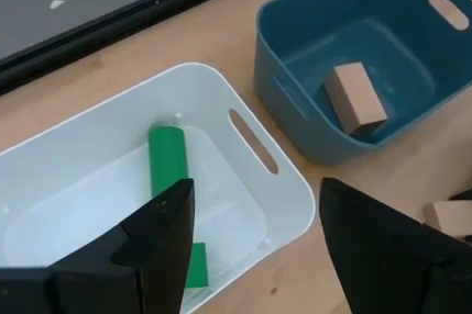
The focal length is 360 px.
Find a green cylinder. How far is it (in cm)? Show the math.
Pixel: (166, 135)
Edges: (149, 161), (186, 158)
Size in pixels = sqrt((186 - 149)^2 + (161 - 158)^2) = 37 px
Real size: about 3.0 cm
Distance = focal length * real size / size in pixels = 360 * 3.0 / 37 = 29.2 cm
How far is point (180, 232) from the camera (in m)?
0.085
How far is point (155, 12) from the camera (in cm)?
35.6
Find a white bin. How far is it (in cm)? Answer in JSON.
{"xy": [32, 203], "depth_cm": 27.0}
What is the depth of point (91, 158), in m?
0.275
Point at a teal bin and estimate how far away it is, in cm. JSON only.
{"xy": [362, 18], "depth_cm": 39.0}
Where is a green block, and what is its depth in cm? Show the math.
Pixel: (198, 275)
Edges: (197, 243), (197, 287)
Size in pixels = 287 - 243 = 44 px
Real size: about 3.1 cm
Distance = focal length * real size / size in pixels = 360 * 3.1 / 44 = 25.4 cm
